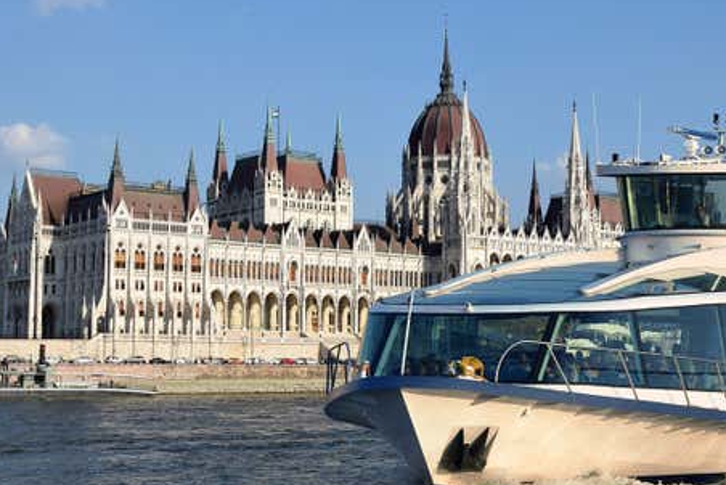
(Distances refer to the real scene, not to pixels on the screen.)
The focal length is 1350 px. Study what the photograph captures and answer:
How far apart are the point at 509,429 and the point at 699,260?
7008 mm

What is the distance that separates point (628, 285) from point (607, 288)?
33.2 inches

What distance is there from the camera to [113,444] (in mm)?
40557

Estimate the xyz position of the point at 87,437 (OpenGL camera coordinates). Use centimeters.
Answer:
(-870, -617, -4351)

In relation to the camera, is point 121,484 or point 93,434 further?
point 93,434

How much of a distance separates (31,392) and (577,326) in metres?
55.5

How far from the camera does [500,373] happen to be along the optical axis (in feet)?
77.4

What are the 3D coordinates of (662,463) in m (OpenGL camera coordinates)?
(5.37, -3.96, -24.10)

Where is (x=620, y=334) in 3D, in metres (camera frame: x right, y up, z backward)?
(4.62, -1.66, -24.06)

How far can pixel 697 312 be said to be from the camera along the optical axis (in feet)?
82.0

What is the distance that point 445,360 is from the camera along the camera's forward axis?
79.7 ft

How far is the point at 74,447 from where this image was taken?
39.7 m

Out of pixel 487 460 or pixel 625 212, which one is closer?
pixel 487 460

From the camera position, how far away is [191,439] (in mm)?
42269

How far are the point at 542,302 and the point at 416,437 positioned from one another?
341 centimetres

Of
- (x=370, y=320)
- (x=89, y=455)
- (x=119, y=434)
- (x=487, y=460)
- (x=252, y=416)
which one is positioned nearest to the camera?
(x=487, y=460)

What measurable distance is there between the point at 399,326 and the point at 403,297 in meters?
1.79

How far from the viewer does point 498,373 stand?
23.3m

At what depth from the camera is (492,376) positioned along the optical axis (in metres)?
23.6

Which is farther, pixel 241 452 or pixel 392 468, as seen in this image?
pixel 241 452

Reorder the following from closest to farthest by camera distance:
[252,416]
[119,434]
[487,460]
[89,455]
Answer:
[487,460], [89,455], [119,434], [252,416]

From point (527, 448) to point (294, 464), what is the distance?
1149 cm

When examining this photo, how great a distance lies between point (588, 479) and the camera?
77.2ft
